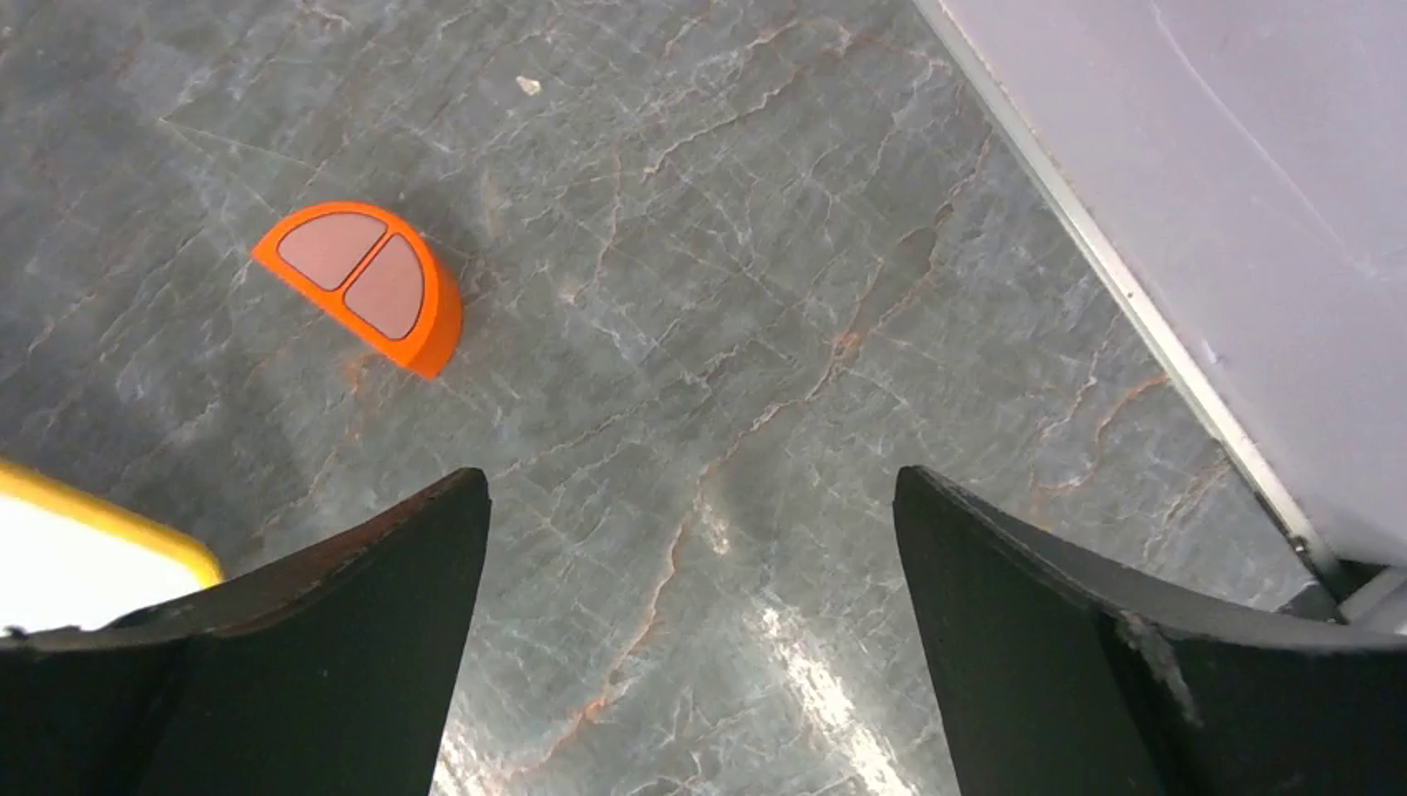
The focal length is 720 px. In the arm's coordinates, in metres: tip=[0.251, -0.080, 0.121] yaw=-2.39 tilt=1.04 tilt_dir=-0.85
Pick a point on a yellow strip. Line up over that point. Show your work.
Yellow strip: pixel (198, 563)
Where the gripper would land: (681, 494)
Error right in the image ≈ -0.143 m
Error up in the image ≈ -0.021 m
Image right, in the arm's axes = (cos(yaw), sin(yaw)) = (cos(-2.39), sin(-2.39)) = (-0.731, -0.683)
Image up, in the arm's axes = (-sin(yaw), cos(yaw)) = (0.683, -0.731)
Move = error right · image right + error up · image up = -0.143 · (-0.731, -0.683) + (-0.021) · (0.683, -0.731) = (0.090, 0.113) m
New position = tip + move = (0.251, -0.080) + (0.090, 0.113) = (0.341, 0.033) m
Length of the move = √(0.090² + 0.113²) = 0.144 m
Already lined up (within 0.02 m)? 0.144 ≥ 0.02, so no
